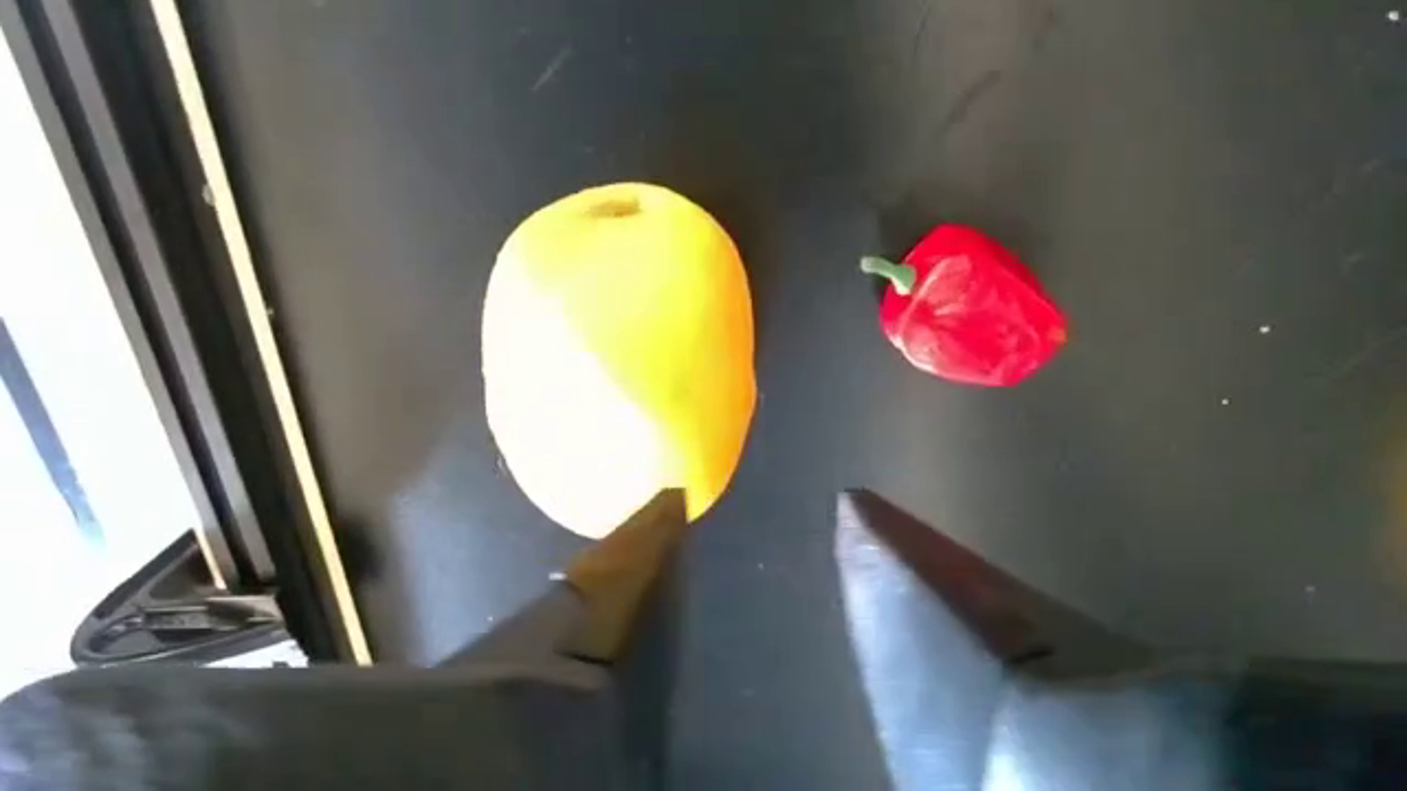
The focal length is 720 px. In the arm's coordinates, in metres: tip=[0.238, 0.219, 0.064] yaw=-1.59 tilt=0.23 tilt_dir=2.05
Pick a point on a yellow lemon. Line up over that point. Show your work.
Yellow lemon: pixel (623, 350)
Where the gripper would land: (809, 358)
Gap right in the picture ≈ -0.027 m
Gap up in the picture ≈ 0.022 m
Picture right, in the arm's axes = (cos(yaw), sin(yaw)) = (cos(-1.59), sin(-1.59)) = (-0.019, -1.000)
Picture up, in the arm's axes = (-sin(yaw), cos(yaw)) = (1.000, -0.019)
Move = gap right · picture right + gap up · picture up = -0.027 · (-0.019, -1.000) + 0.022 · (1.000, -0.019) = (0.023, 0.027) m
New position = tip + move = (0.238, 0.219) + (0.023, 0.027) = (0.261, 0.246) m
Length of the move = √(0.023² + 0.027²) = 0.035 m
Lined up already (within 0.02 m)? 0.035 ≥ 0.02, so no
